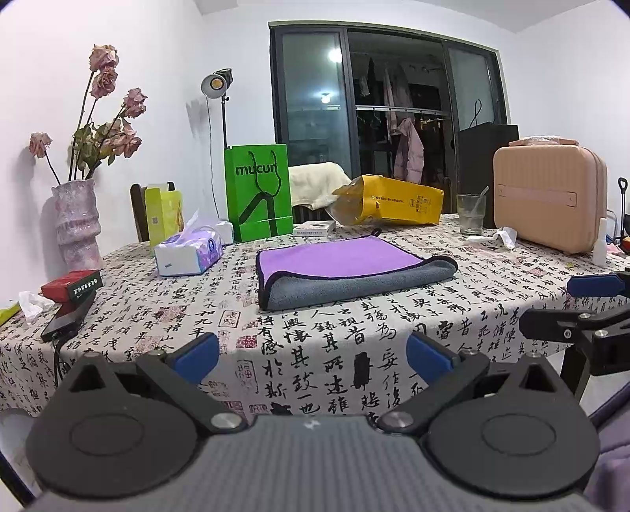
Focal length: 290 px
depth of the worktop @ <394, 315> (mm) ... 323
closest to lens, point <299, 153> or point <154, 469> ... point <154, 469>
